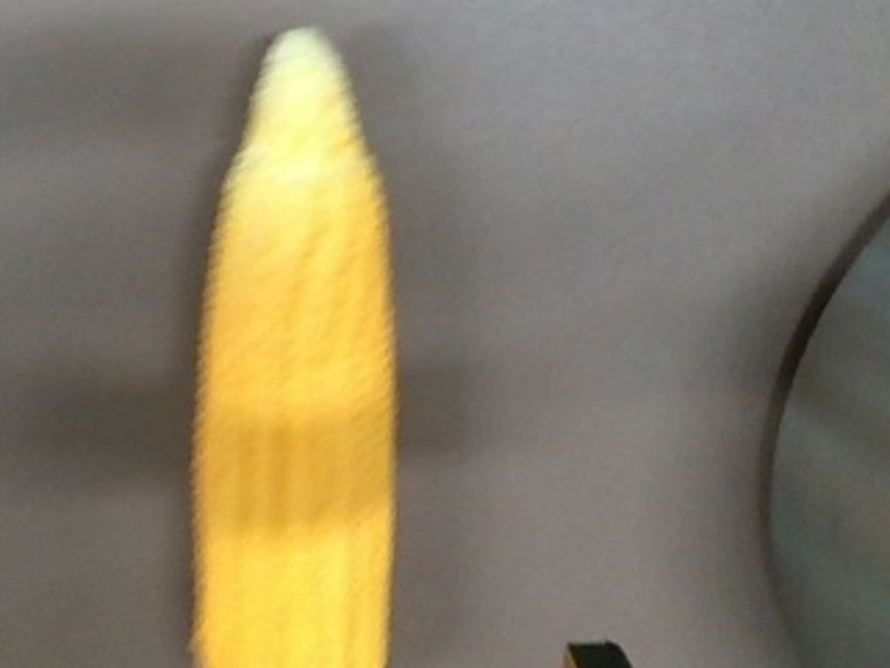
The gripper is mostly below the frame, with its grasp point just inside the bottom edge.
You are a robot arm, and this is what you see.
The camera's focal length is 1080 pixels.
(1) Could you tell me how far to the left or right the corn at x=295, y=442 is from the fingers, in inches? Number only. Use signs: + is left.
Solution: -0.2
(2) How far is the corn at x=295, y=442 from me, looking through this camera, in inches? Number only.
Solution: 9.7
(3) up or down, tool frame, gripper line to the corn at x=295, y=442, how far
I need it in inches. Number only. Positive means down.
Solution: -0.4
